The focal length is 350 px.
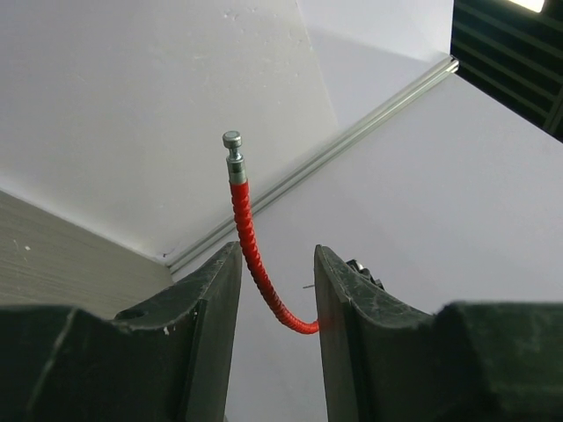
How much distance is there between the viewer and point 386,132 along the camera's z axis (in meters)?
0.90

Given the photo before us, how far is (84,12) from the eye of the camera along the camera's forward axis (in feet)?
1.51

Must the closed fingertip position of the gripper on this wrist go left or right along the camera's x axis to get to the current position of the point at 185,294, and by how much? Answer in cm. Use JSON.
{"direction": "left", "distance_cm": 2.3}

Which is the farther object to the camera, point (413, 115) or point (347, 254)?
point (413, 115)

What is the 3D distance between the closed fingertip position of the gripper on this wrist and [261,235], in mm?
753

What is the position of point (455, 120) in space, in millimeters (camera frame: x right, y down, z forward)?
(431, -230, 849)

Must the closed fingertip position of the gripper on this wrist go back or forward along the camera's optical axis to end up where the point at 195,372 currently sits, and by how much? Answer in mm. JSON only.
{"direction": "back", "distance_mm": 78}

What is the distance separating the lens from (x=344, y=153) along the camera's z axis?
92.0 centimetres

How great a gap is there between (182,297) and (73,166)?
24.70 inches

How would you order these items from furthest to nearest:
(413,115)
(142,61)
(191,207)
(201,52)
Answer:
(413,115)
(191,207)
(201,52)
(142,61)

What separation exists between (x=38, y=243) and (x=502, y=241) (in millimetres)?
851

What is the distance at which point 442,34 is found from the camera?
2.755ft

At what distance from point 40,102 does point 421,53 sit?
818 millimetres

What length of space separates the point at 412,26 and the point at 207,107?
1.639 feet

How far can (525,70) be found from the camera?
241.4 centimetres

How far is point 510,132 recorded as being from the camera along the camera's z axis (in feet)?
2.59

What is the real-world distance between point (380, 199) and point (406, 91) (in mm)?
298

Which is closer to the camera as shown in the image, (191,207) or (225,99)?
(225,99)

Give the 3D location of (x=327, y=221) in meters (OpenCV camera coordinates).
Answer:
(0.114, 0.023, 0.852)

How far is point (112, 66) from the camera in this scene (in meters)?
0.52

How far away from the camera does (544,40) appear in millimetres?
2282

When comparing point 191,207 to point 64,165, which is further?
point 191,207

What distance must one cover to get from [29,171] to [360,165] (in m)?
0.70

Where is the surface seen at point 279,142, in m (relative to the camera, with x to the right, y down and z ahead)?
(-0.005, -0.167, 0.825)

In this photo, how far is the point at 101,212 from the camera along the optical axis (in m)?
0.70

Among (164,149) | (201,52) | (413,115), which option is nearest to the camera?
(201,52)

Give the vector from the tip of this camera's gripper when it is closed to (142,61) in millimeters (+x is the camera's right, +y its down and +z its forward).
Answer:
(-218, -256, 390)
